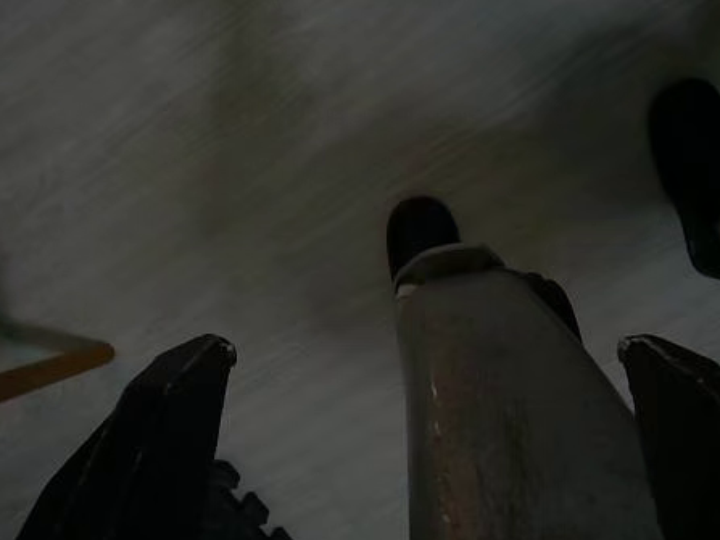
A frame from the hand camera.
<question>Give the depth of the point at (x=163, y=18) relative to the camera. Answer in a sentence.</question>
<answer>It's 57.6 cm away.</answer>
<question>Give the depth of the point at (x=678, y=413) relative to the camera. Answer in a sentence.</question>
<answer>It's 9.0 cm away.</answer>
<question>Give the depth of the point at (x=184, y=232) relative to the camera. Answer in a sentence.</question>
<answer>It's 61.3 cm away.</answer>
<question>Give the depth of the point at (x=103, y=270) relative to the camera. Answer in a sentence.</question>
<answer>It's 62.5 cm away.</answer>
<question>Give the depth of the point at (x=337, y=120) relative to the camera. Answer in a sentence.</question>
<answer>It's 58.3 cm away.</answer>
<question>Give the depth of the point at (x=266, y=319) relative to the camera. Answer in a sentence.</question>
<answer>It's 62.1 cm away.</answer>
